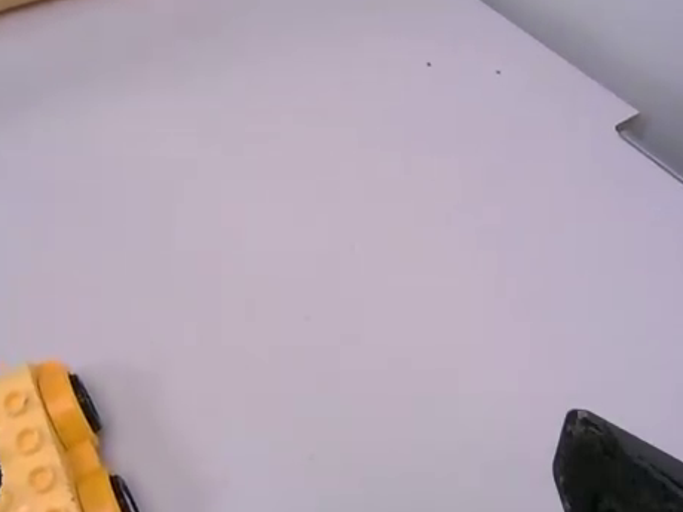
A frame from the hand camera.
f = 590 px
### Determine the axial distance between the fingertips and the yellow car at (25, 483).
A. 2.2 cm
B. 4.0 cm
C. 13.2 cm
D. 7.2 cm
D

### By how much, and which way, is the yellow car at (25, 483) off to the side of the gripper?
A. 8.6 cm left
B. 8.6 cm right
A

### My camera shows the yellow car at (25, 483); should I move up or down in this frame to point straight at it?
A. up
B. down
B

